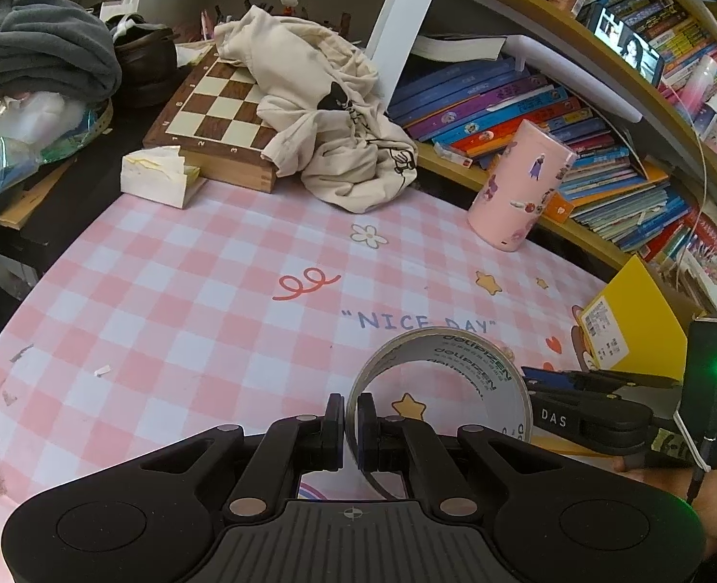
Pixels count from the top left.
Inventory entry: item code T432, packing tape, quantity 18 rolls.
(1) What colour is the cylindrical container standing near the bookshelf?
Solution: The cylindrical container is pink.
(2) What's the distance from my viewpoint to pixel (128, 343)? Roughly is fine.
Solution: 0.20 meters.
(3) Depth of the tape roll at (443, 392) from the viewer? Roughly is fine.
Solution: 0.26 meters.
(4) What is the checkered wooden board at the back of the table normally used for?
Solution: Playing chess or checkers
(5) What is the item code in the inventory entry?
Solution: The item code is T432.
(6) Depth reading at pixel (233, 237)? Roughly is fine.
Solution: 0.30 meters.
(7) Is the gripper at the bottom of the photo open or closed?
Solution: Nearly closed, gripping the tape roll's edge
